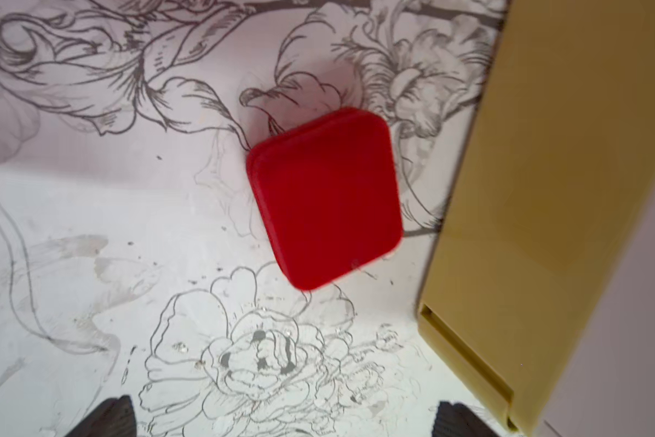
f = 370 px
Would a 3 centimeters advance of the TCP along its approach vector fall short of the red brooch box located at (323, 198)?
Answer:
yes
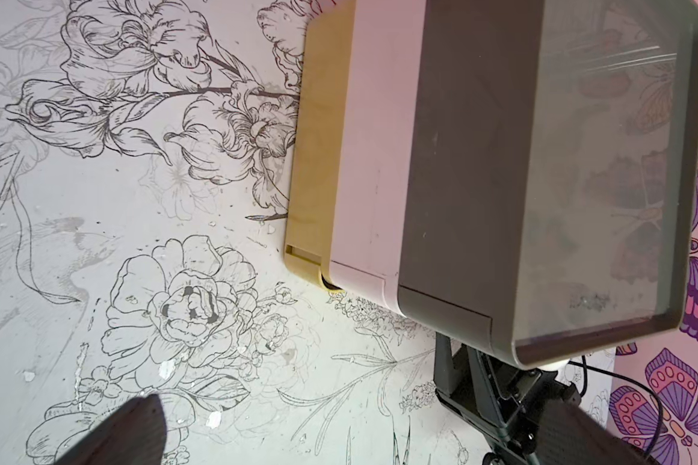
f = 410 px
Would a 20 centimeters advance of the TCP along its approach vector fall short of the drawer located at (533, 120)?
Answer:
no
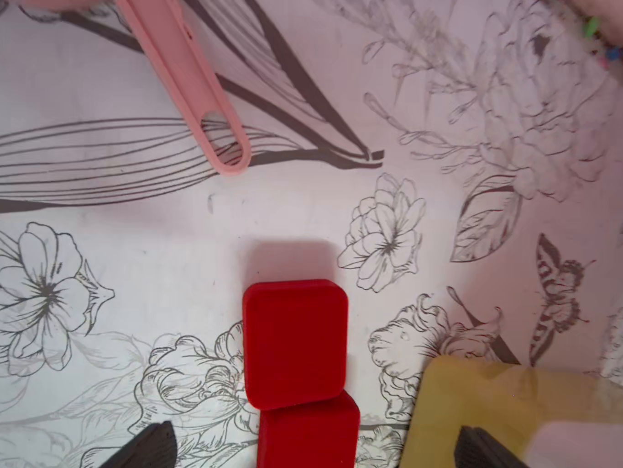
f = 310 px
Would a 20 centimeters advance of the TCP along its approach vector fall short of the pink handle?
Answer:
no
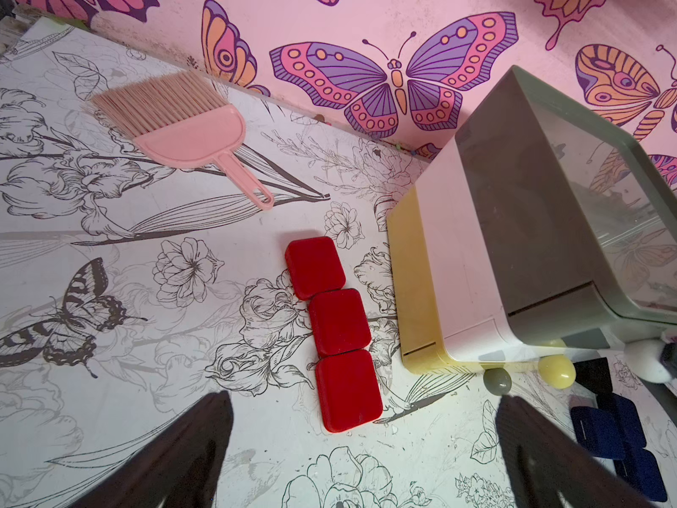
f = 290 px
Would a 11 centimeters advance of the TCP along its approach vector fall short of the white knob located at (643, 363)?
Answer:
no
